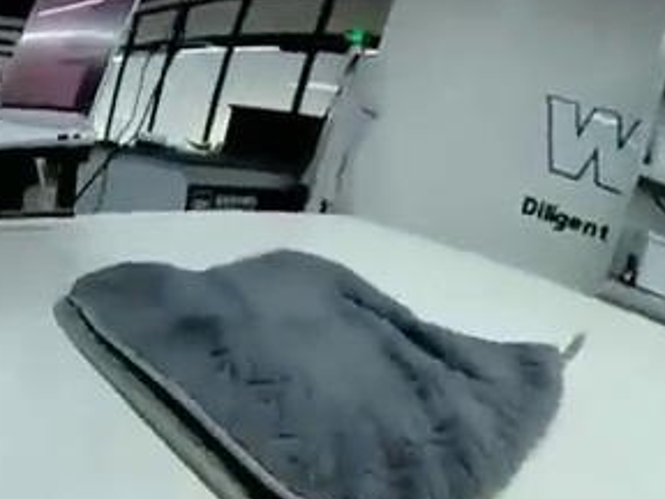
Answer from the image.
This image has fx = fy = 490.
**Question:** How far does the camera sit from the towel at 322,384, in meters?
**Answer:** approx. 0.29 m

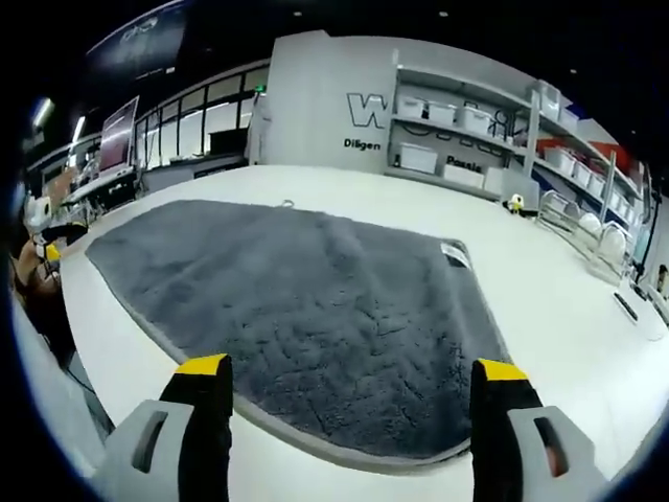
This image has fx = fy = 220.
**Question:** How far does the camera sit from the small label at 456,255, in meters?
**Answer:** approx. 0.28 m

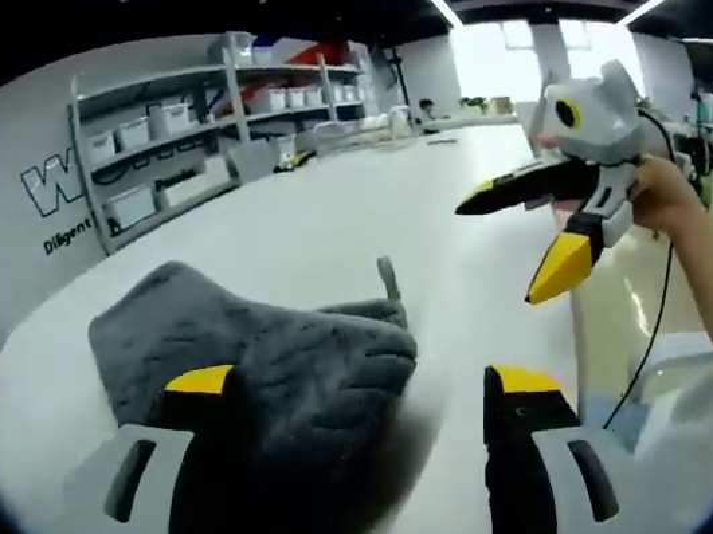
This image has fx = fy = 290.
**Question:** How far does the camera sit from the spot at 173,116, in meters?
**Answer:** approx. 1.69 m

